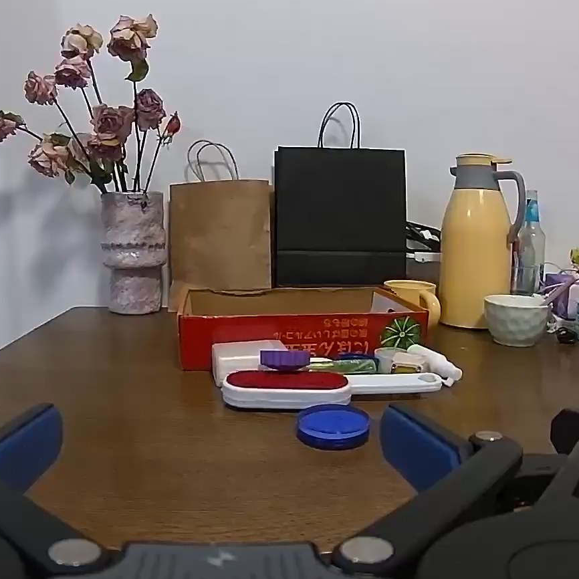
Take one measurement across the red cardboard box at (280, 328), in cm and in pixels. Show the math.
Physical size ~ 32.2 cm
Edge pixels: (178, 330), (426, 326)
Apparent size = sqrt((426 - 178)**2 + (330 - 326)**2) = 248 px
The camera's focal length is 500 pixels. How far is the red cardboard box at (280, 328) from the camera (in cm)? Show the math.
Distance from the camera = focal length * physical size / apparent size = 500 * 32.2 / 248 = 64.9 cm
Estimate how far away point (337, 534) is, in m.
0.28
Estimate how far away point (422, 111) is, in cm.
98.7
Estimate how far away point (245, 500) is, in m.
0.33
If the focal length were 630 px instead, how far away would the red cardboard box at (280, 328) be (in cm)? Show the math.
Distance from the camera = focal length * physical size / apparent size = 630 * 32.2 / 248 = 81.8 cm
